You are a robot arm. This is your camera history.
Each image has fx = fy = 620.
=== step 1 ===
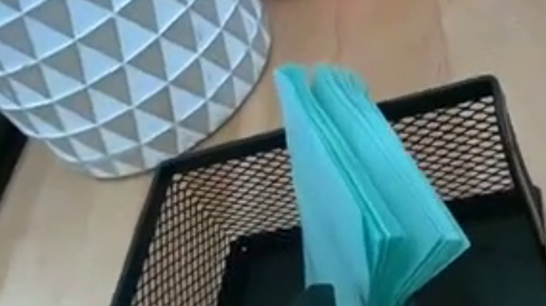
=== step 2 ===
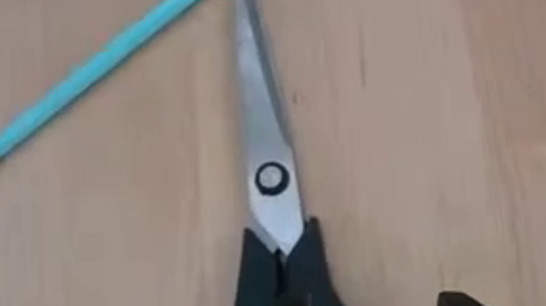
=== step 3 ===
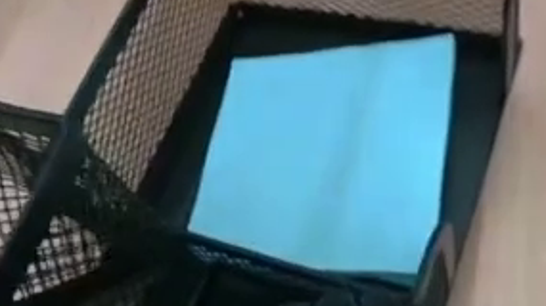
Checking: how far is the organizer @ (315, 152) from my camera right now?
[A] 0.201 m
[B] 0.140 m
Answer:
[A] 0.201 m
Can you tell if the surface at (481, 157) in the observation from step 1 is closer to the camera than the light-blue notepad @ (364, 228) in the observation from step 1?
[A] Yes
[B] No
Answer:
[B] No
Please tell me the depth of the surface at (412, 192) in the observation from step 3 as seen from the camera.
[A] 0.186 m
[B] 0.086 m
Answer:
[A] 0.186 m
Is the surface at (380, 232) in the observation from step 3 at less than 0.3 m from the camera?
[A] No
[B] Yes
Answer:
[B] Yes
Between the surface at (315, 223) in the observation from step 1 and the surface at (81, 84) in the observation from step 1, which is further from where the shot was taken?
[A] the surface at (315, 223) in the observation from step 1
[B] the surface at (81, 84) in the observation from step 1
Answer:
[B] the surface at (81, 84) in the observation from step 1
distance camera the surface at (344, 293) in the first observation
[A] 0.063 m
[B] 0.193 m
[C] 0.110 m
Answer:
[C] 0.110 m
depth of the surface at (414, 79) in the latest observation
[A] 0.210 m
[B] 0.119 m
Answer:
[A] 0.210 m
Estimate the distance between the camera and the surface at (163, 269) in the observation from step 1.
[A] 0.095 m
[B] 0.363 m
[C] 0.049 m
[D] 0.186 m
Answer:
[D] 0.186 m
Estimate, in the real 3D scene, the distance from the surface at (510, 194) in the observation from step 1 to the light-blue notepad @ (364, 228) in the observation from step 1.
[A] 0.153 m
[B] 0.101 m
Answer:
[B] 0.101 m
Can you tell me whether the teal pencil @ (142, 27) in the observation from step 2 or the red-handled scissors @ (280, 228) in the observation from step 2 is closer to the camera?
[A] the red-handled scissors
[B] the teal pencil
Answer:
[A] the red-handled scissors
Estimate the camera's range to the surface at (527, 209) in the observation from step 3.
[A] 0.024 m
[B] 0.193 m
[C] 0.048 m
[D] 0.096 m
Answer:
[B] 0.193 m
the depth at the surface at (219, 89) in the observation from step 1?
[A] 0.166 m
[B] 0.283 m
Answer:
[B] 0.283 m
